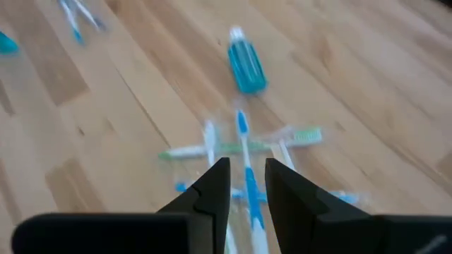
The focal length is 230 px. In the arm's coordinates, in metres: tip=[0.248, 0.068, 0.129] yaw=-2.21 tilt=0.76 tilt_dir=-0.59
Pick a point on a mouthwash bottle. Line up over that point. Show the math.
Mouthwash bottle: pixel (246, 63)
Where the gripper would land: (241, 198)
Error right in the image ≈ 0.008 m
Error up in the image ≈ 0.160 m
Image right, in the arm's axes = (cos(yaw), sin(yaw)) = (cos(-2.21), sin(-2.21)) = (-0.597, -0.803)
Image up, in the arm's axes = (-sin(yaw), cos(yaw)) = (0.803, -0.597)
Move = error right × image right + error up × image up = 0.008 × (-0.597, -0.803) + 0.160 × (0.803, -0.597) = (0.124, -0.102) m
Target = tip + move = (0.248, 0.068) + (0.124, -0.102) = (0.372, -0.034) m
Length of the move = √(0.124² + (-0.102)²) = 0.161 m
Lined up already (within 0.02 m)? 0.161 ≥ 0.02, so no
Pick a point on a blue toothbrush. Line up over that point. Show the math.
Blue toothbrush: pixel (246, 152)
Where the gripper would land: (241, 198)
Error right in the image ≈ 0.005 m
Error up in the image ≈ 0.050 m
Image right, in the arm's axes = (cos(yaw), sin(yaw)) = (cos(-2.21), sin(-2.21)) = (-0.597, -0.803)
Image up, in the arm's axes = (-sin(yaw), cos(yaw)) = (0.803, -0.597)
Move = error right × image right + error up × image up = 0.005 × (-0.597, -0.803) + 0.050 × (0.803, -0.597) = (0.037, -0.034) m
Target = tip + move = (0.248, 0.068) + (0.037, -0.034) = (0.285, 0.034) m
Length of the move = √(0.037² + (-0.034)²) = 0.050 m
Lined up already (within 0.02 m)? 0.050 ≥ 0.02, so no
